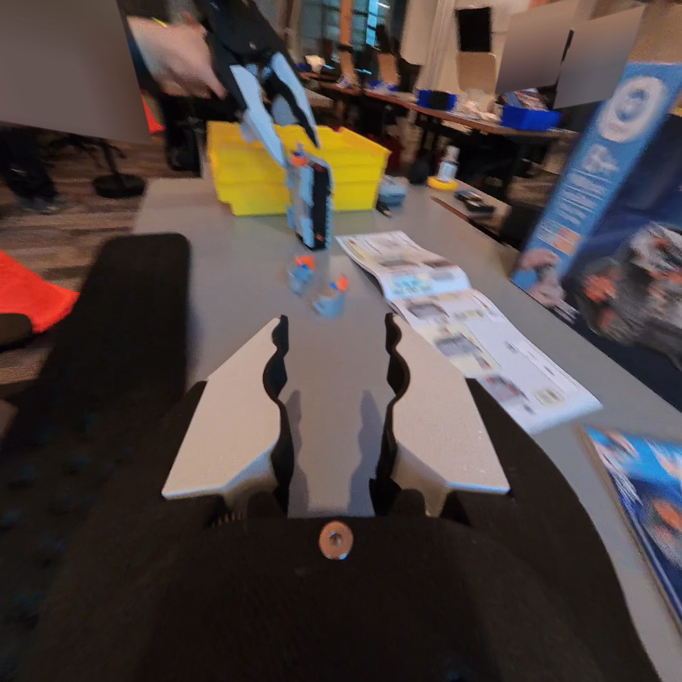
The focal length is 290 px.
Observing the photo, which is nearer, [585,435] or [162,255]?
[585,435]

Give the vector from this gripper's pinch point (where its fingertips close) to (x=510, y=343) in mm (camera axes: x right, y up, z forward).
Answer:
(182, -16, 152)

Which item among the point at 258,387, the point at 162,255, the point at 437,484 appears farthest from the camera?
the point at 162,255

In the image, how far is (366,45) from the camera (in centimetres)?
297.0

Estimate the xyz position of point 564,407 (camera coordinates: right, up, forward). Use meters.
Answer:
(0.196, -0.059, 0.251)

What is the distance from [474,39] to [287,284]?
8.454 feet

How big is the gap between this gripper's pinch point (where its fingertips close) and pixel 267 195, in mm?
419

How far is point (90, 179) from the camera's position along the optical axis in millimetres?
2519

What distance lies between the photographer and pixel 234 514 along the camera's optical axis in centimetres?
6.6

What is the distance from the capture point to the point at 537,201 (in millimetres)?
3204

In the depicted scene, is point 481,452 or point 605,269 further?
point 605,269

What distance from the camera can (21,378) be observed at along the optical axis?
1.04 meters

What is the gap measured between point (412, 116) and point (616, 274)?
3943 millimetres

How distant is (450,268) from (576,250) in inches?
5.19

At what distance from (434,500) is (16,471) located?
22.9 centimetres

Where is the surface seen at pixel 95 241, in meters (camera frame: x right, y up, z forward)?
(-1.534, 0.621, 1.784)

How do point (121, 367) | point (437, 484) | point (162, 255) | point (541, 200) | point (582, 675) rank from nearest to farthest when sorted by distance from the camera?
point (582, 675) < point (437, 484) < point (121, 367) < point (162, 255) < point (541, 200)

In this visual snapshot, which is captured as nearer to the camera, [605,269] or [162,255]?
[605,269]

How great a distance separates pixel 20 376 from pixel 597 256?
5.408 ft

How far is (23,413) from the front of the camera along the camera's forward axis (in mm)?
187

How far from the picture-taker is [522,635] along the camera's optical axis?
4.0 cm

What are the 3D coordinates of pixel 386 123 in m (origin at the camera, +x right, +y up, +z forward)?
(0.516, 2.473, 3.258)

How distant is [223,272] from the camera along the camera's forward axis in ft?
1.19

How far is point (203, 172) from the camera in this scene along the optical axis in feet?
4.39

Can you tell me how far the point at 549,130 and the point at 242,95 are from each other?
2.48 meters

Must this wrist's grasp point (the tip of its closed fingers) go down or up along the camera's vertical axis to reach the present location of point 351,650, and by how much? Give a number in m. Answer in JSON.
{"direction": "down", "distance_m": 0.055}

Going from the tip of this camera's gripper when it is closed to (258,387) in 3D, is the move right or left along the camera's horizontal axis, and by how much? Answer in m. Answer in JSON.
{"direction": "left", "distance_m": 0.024}
